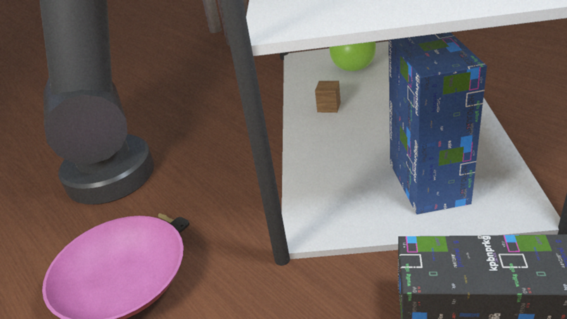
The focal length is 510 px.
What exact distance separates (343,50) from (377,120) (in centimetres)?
15.3

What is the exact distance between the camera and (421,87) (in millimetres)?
468

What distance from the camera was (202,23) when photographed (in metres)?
1.167

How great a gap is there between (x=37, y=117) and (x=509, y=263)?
31.49 inches

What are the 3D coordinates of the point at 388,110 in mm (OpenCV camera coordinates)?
(154, -72, 744)

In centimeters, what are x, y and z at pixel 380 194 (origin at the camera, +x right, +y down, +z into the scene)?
(11.4, 4.1, 59.7)

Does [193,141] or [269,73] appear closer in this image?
[193,141]

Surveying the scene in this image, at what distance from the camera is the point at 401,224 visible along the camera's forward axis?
55.3cm

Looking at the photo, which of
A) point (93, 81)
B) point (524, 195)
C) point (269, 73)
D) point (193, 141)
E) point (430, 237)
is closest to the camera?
point (430, 237)

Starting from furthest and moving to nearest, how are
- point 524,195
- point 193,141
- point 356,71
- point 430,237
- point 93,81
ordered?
point 356,71
point 193,141
point 93,81
point 524,195
point 430,237

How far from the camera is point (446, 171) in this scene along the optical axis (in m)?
0.531

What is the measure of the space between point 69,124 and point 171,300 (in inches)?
9.71

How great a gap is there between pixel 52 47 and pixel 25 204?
23.7cm

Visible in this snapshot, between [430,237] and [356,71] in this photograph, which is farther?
[356,71]

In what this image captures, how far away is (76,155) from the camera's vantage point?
24.59 inches

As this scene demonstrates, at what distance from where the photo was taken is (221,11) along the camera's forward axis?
1.002 meters

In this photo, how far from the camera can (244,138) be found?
75.0 centimetres

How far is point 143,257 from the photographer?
1.875 ft

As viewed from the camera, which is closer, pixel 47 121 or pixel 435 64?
pixel 435 64

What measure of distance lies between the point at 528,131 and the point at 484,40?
29.5cm

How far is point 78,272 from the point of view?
0.555 meters

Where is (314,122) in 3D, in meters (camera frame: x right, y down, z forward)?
(0.046, -0.054, 0.744)

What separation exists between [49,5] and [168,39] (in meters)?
0.571
